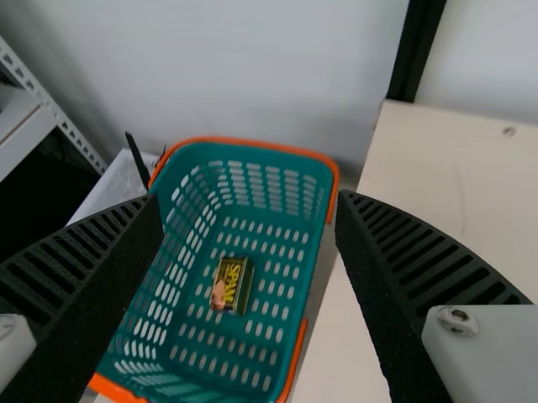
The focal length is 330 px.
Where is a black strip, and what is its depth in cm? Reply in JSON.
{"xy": [423, 17], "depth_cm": 39.0}
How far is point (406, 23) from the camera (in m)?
0.402
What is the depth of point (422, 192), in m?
0.406
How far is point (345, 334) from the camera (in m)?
0.330
